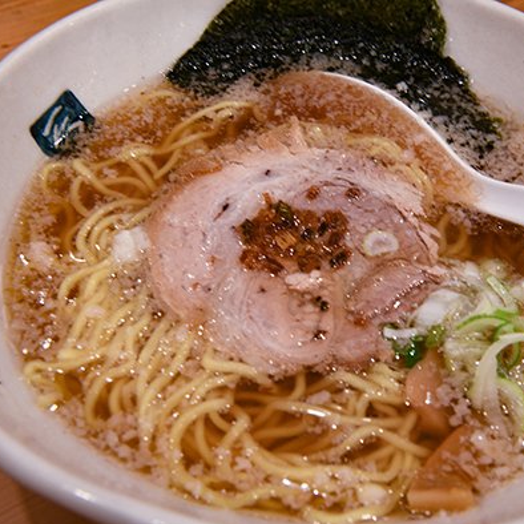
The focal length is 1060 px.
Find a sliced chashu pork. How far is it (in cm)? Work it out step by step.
Location: (293, 290)
Opposite edges: (152, 245), (434, 263)
Apparent size = √((434 − 152)² + (263 − 245)²) = 283 px
Real size ≈ 8.6 cm
Distance = focal length × real size ÷ apparent size = 1060 × 8.6 ÷ 283 = 32.2 cm
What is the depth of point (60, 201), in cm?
34.1
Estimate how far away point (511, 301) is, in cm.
31.6
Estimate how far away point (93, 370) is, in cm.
30.7
